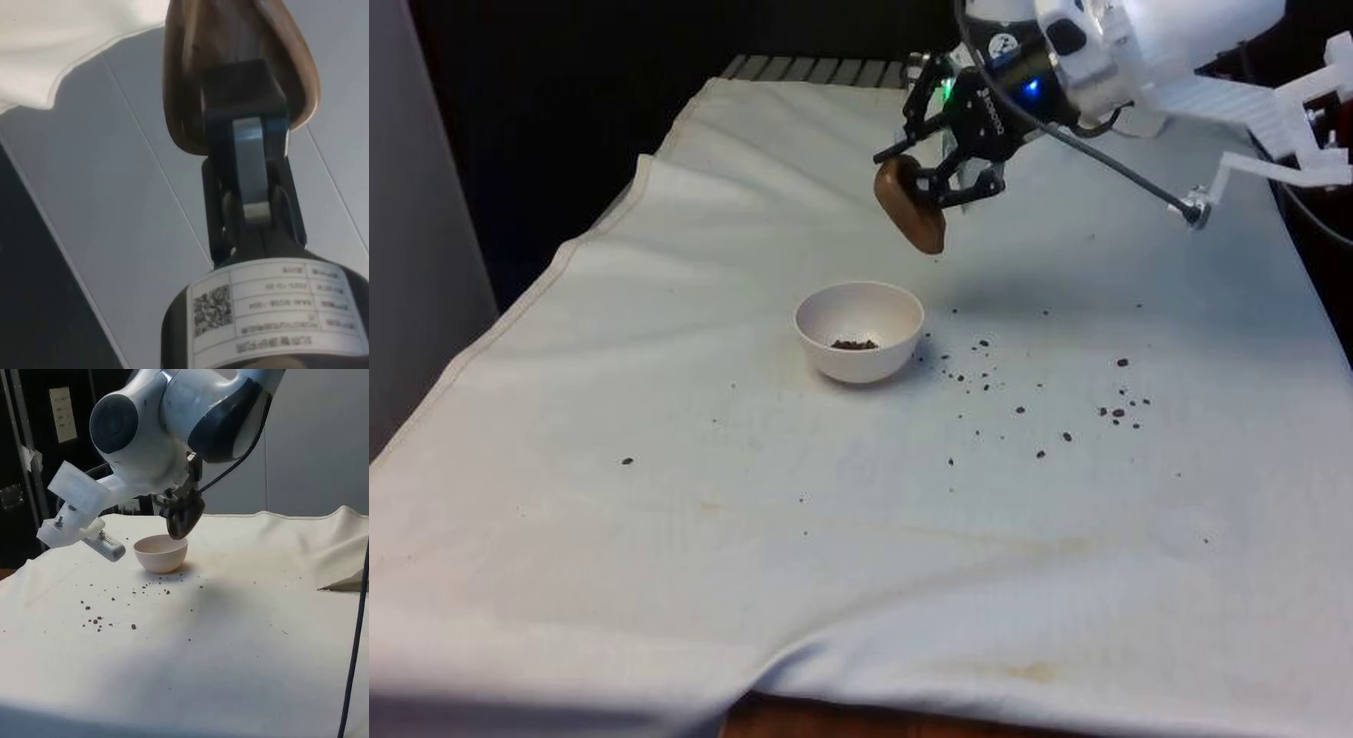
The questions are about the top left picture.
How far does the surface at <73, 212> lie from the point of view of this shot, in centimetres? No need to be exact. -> I'd say 141 centimetres.
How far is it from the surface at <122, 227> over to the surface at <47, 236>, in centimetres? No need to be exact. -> 25 centimetres
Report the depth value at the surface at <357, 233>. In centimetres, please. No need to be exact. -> I'd estimate 125 centimetres.
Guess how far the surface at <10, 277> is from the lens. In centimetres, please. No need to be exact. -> 135 centimetres, roughly.
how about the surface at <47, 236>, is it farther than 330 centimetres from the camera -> No.
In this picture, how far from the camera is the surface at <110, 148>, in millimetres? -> Maybe 1345 millimetres.
